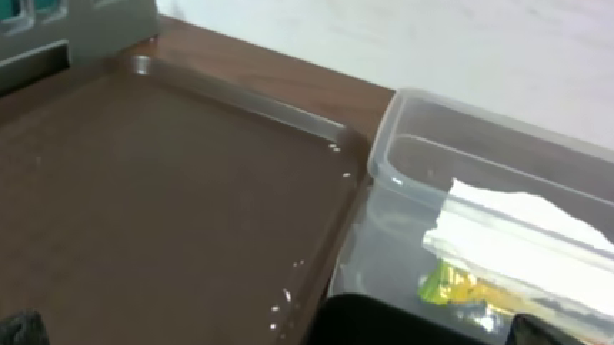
### The tray seen at (74,215) from pixel (346,321), distance? (Unit: cm) Return JSON.
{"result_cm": 18.7}

### Is the tray seen at (74,215) more than 10 centimetres from where the picture was taken? Return JSON.
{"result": true}

### How far from the camera would you say pixel (346,321) is? (Unit: cm) Return JSON.
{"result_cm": 25.4}

